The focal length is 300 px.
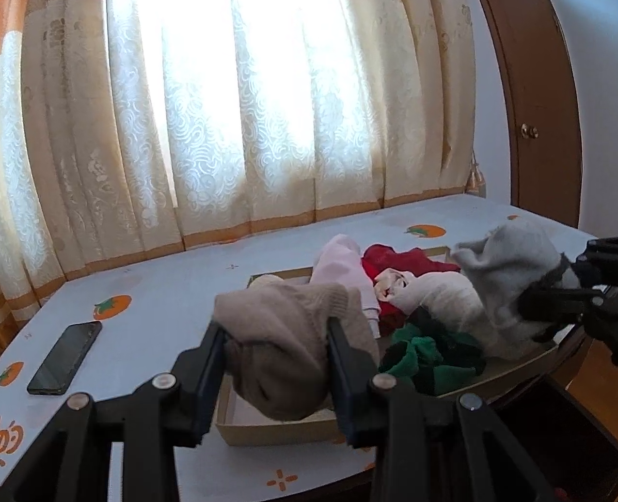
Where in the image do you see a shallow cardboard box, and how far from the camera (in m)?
(274, 432), 0.185 m

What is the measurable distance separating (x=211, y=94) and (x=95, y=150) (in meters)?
0.276

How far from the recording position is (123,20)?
386 mm

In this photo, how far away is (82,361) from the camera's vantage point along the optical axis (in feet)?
0.944

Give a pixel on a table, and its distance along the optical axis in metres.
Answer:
(167,302), 0.426 metres

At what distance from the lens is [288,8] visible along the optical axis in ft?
1.642

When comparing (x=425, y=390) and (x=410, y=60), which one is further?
(x=410, y=60)

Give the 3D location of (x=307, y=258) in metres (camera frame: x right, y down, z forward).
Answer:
(-0.003, 0.013, 0.530)

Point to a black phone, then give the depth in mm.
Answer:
(64,358), 279 mm

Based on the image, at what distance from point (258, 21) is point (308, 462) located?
72.5cm

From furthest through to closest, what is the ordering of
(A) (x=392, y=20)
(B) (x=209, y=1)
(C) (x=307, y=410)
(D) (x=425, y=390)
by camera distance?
(A) (x=392, y=20) → (B) (x=209, y=1) → (D) (x=425, y=390) → (C) (x=307, y=410)

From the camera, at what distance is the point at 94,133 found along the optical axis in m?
0.465

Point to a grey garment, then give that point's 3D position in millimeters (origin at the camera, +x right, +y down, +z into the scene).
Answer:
(505, 269), at (101, 9, 127)

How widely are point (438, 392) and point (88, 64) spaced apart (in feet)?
2.575

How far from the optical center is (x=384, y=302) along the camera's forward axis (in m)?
0.285

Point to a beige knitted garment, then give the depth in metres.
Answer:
(283, 321), 0.098 metres

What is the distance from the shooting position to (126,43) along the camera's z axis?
16.20 inches

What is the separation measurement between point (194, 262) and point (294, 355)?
1.747 ft

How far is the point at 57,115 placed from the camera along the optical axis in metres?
0.408

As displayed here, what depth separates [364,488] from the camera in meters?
0.159

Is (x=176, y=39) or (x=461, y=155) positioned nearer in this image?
(x=176, y=39)

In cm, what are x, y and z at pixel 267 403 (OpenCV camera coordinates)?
(-1.3, 5.3, 9.3)
